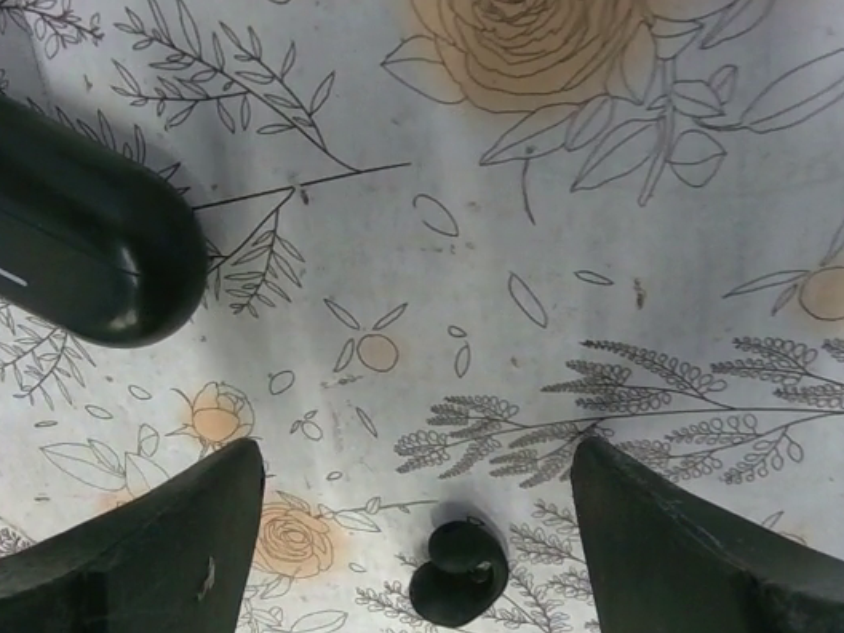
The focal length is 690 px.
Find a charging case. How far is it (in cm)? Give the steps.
Location: (31, 210)
Endpoints: (16, 305), (97, 143)
Span in the image = √((97 - 16)² + (305 - 143)²) = 181 px
Actual span ≈ 3.6 cm
Distance from the camera = focal length · actual span / span in the image = 690 · 3.6 / 181 = 13.7 cm
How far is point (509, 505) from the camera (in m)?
0.164
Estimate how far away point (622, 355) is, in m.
0.140
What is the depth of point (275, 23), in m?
0.125
